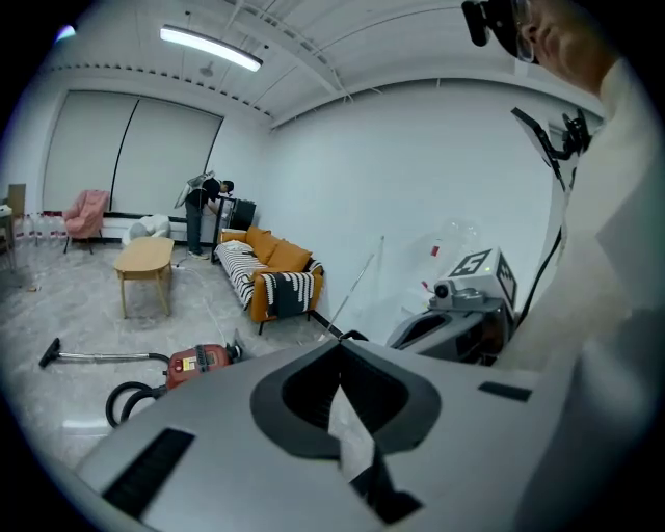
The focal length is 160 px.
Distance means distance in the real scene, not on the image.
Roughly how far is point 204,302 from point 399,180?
2.134m

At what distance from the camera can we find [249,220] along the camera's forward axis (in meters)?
2.534

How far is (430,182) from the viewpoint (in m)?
0.986

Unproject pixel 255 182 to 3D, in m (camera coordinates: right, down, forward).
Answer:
(-1.590, -1.667, 2.713)

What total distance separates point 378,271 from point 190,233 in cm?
277.7

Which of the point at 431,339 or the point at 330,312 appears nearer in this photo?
the point at 431,339

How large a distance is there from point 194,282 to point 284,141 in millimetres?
2620

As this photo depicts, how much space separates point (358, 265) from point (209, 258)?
243.5 cm

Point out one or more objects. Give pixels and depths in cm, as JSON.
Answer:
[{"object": "red canister", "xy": [201, 361], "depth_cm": 43.4}]

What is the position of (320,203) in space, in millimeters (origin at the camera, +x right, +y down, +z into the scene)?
(-166, -708, 1687)

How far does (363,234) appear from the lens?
4.445 feet

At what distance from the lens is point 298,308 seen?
4.500 ft

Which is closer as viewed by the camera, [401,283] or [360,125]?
[401,283]

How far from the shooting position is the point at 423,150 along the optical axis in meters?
0.994

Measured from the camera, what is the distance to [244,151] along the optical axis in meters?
2.376

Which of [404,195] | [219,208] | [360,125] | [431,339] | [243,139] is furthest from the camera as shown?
[243,139]

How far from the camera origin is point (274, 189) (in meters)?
2.350

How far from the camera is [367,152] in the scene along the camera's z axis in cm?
131.0
